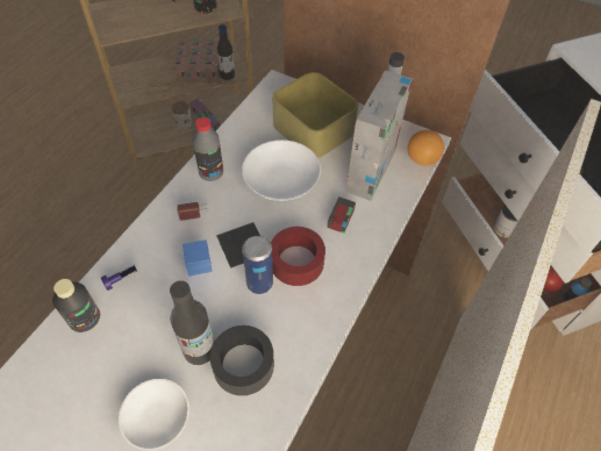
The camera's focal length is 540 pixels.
Please estimate how far the bin seen at <315, 112> lies from the point at <326, 156>. Tell me briefly. -> Approximately 0.15 meters.
When you look at this picture and think about how far things are from the camera, which would you say is nearer, the bin seen at <315, 112> or the bottle seen at <207, 150>? Tell me briefly. -> The bottle is nearer.
How far from the camera would you say the point at <557, 251> is? Tell me briefly. -> Approximately 1.45 meters.
